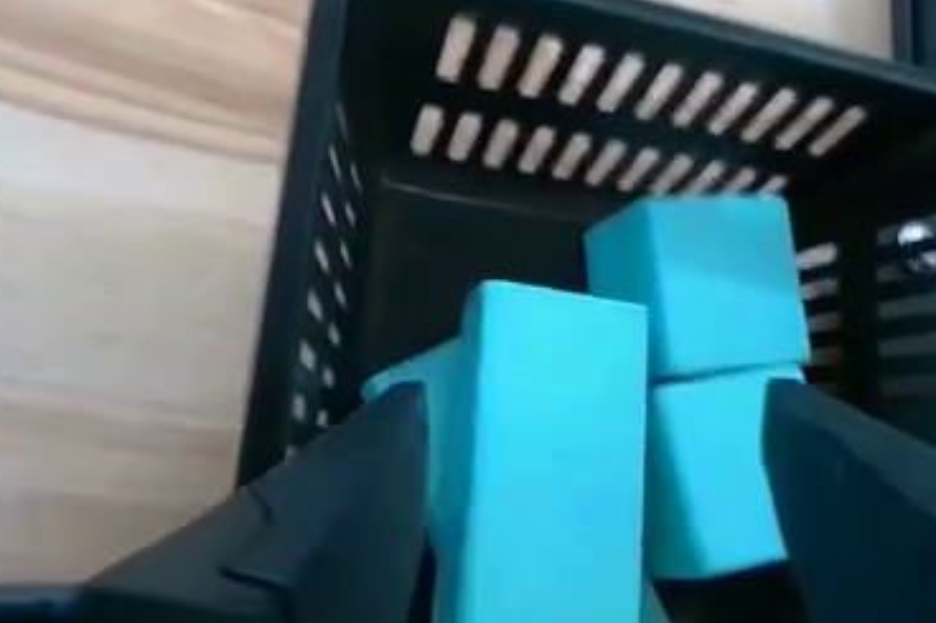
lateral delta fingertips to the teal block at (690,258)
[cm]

right by 1.7

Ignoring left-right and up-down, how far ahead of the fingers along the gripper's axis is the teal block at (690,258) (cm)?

3.8

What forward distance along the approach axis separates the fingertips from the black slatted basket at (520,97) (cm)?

4.7

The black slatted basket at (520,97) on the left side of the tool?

yes

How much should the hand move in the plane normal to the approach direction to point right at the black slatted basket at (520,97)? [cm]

left by 1.2 and up by 3.5

